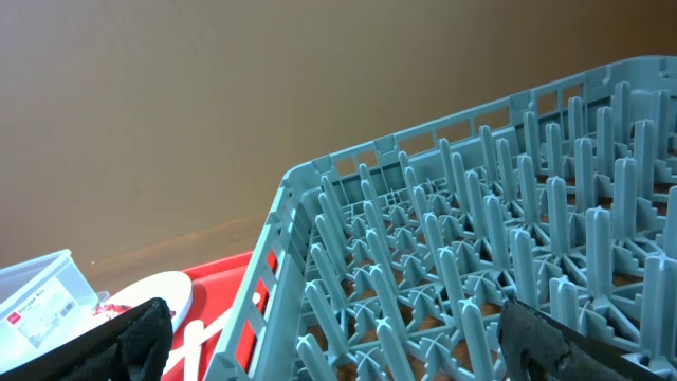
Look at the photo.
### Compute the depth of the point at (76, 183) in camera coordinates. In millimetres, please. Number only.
655

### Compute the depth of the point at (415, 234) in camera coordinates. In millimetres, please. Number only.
411

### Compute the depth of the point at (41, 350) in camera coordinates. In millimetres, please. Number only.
442

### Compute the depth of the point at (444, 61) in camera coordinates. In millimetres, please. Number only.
546

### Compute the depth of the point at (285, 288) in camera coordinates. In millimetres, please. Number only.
346

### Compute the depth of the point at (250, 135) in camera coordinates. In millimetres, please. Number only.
605

